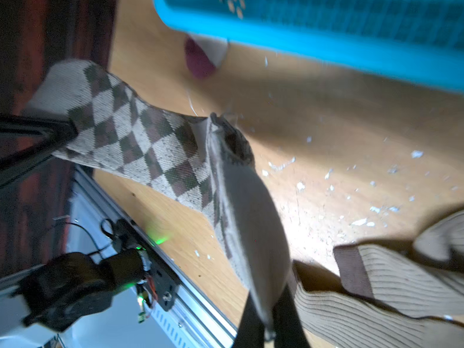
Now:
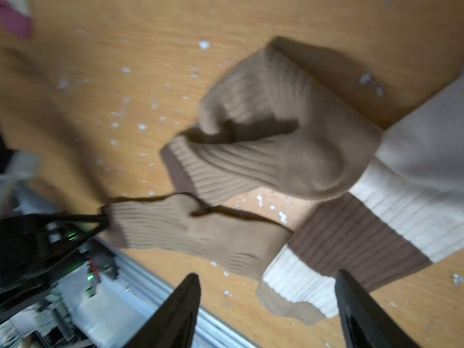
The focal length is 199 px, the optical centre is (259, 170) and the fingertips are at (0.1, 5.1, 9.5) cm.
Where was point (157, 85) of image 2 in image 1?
[343, 162]
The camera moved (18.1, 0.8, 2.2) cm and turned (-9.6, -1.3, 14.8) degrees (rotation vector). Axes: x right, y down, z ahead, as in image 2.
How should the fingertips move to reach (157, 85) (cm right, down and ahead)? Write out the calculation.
In image 1: (343, 162)
Lens distortion: small
Without the rotation = (343, 162) rotated by (9.6, 1.3, -14.8) degrees = (342, 105)
Disparity in x = 342 - 157 = 185 px
Pixels from centre = 342 - 259 = 83 px
Depth = (focal length * move right - pixels from centre * move ahead) / disparity = (199 * 18.1 - 83 * 2.2) / 185 = (3601.9 - 182.6) / 185 = 3419.3 / 185 = 18.5 cm
Right of the camera: about -9.6 cm
Down from the camera: about -7.4 cm
Offset = (right, down, depth) - fingertips = (-9.6, -7.4, 18.5) - (0.1, 5.1, 9.5) = (-9.7, -12.5, 9.0) cm
If I closed now, would that point be between the fingertips? no
